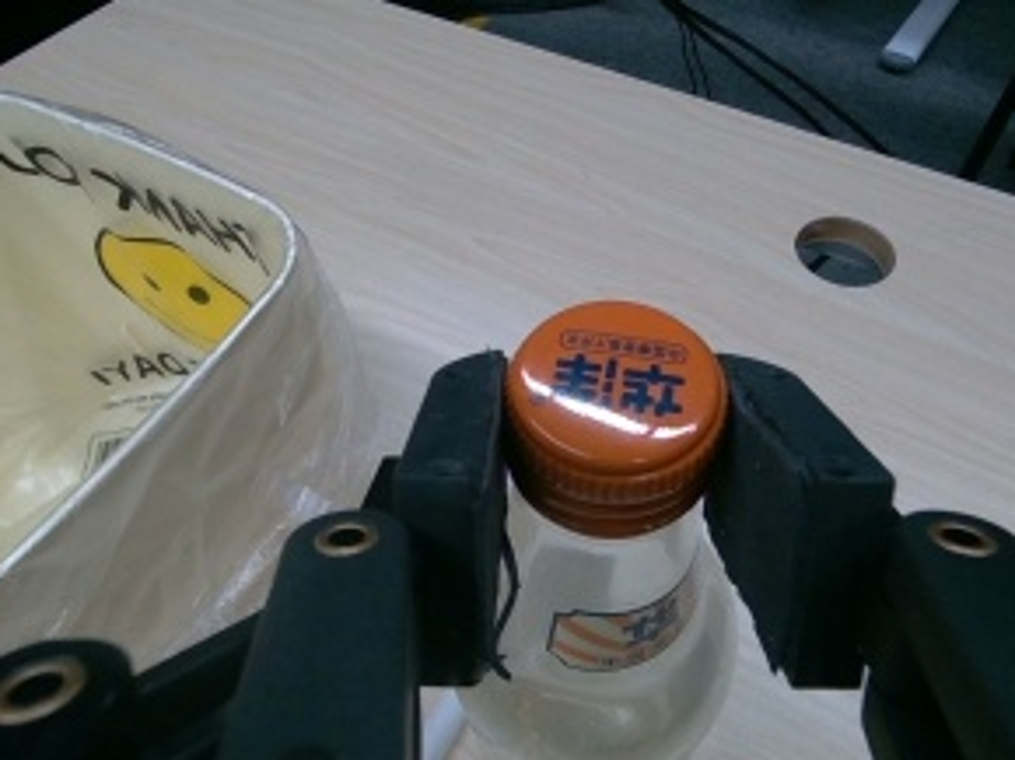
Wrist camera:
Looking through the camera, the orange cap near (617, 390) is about 90 mm away.
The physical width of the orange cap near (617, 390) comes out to 24 mm.
